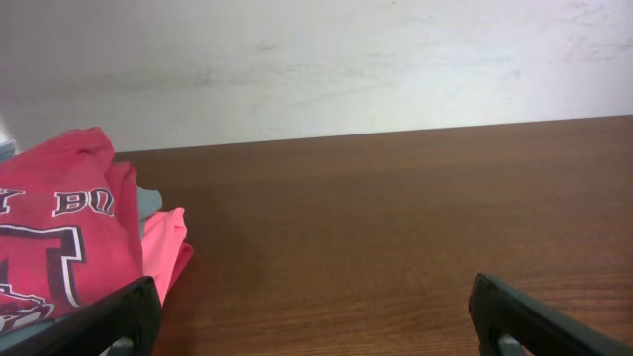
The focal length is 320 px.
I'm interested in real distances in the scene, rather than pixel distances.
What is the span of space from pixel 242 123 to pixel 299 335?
43.5cm

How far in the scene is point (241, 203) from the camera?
1.449 feet

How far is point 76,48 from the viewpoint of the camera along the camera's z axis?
1.744 ft

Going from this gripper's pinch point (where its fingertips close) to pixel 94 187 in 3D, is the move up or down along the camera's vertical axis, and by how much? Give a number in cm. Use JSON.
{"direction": "up", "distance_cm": 2.7}

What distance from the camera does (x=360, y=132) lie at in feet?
2.067

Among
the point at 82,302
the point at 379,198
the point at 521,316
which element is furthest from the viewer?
the point at 379,198

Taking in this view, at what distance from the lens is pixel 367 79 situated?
58.1 cm

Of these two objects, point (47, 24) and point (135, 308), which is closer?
point (135, 308)

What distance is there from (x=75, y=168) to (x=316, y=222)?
0.813 ft

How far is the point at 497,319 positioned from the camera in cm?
8.2

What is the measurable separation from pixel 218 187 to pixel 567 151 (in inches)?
22.16

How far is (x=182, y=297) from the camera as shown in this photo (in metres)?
0.305

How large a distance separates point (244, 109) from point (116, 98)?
230 millimetres

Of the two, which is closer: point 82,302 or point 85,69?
point 82,302

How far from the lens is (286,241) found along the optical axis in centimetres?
36.7

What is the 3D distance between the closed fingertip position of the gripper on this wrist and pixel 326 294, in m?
0.219

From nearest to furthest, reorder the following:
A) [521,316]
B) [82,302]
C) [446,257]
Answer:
[521,316] < [82,302] < [446,257]

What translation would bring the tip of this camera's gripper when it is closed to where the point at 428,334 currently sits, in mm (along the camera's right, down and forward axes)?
(92, 93, 164)

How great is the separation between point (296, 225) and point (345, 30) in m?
0.350

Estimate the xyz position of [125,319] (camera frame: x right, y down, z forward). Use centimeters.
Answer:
(-4.7, 3.5, 7.8)

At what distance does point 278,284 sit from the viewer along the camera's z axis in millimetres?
314

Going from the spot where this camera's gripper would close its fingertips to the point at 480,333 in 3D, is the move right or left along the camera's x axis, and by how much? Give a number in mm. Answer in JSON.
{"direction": "right", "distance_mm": 47}

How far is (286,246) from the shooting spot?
361 mm

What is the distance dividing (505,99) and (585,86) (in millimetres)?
153

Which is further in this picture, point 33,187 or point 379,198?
point 379,198

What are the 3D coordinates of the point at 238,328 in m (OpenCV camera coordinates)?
(-0.067, 0.129, 0.274)

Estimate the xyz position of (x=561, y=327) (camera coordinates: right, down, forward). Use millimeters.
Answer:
(48, 30, 63)
